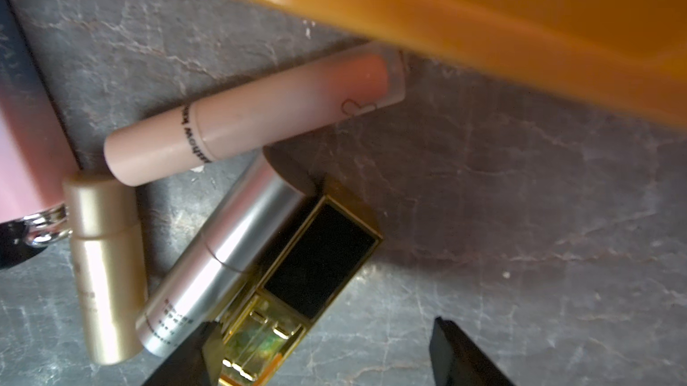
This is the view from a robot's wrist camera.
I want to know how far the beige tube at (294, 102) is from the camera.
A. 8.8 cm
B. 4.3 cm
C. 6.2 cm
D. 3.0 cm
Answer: A
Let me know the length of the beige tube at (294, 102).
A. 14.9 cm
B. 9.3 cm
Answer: B
